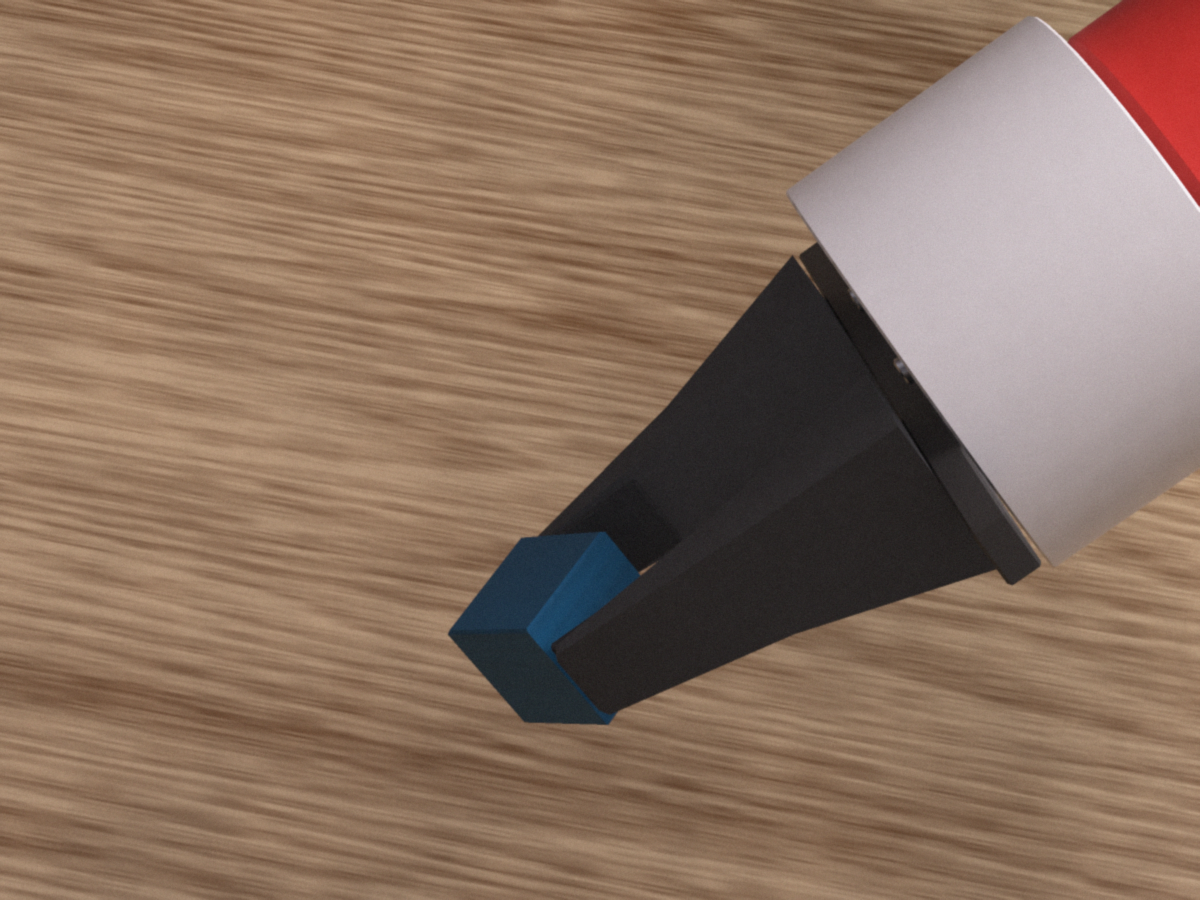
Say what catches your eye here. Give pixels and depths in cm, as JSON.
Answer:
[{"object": "cube", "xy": [537, 617], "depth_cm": 41.2}]

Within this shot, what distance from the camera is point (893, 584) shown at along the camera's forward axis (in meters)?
0.394

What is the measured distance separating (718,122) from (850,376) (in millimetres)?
308

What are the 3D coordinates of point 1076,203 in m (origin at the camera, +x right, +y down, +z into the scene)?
(0.073, -0.038, 0.377)

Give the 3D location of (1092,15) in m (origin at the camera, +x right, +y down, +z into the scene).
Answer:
(0.152, -0.134, 0.762)

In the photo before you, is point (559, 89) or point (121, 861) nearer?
point (121, 861)

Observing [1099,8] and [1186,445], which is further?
[1099,8]

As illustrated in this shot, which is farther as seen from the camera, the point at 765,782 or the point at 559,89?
the point at 559,89

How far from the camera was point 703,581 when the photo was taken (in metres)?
0.398

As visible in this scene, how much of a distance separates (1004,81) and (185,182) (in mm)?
373

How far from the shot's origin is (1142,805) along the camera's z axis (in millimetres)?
626

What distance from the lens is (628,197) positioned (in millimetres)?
719

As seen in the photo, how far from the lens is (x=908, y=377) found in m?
0.398

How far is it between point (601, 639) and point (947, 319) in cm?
7.8

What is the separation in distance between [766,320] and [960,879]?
0.224m

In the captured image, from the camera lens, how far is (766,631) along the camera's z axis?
0.402m

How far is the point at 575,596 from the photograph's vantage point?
1.368 ft

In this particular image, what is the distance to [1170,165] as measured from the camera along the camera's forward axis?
1.258ft
